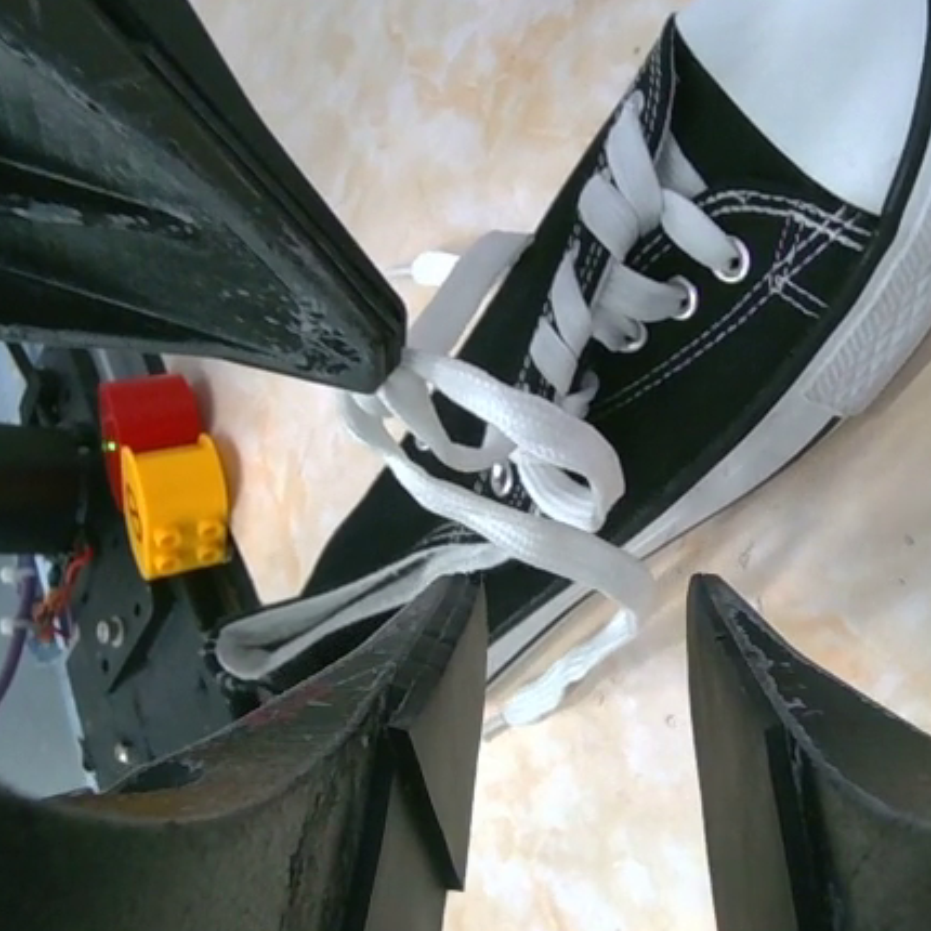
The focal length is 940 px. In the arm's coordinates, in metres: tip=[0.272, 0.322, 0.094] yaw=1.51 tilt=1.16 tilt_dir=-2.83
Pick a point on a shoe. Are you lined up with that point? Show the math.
Shoe: at (722, 293)
Where the gripper would land if lowered vertically: (815, 602)
Gap right in the picture ≈ -0.002 m
Gap up in the picture ≈ 0.063 m
Picture right, in the arm's axes = (cos(yaw), sin(yaw)) = (cos(1.51), sin(1.51)) = (0.061, 0.998)
Picture up, in the arm's axes = (-sin(yaw), cos(yaw)) = (-0.998, 0.061)
Move = gap right × picture right + gap up × picture up = -0.002 × (0.061, 0.998) + 0.063 × (-0.998, 0.061) = (-0.063, 0.002) m
Goal = tip + move = (0.272, 0.322) + (-0.063, 0.002) = (0.209, 0.324) m
Distance to move = √((-0.063)² + 0.002²) = 0.063 m
Lined up (within 0.02 m)? 0.063 ≥ 0.02, so no
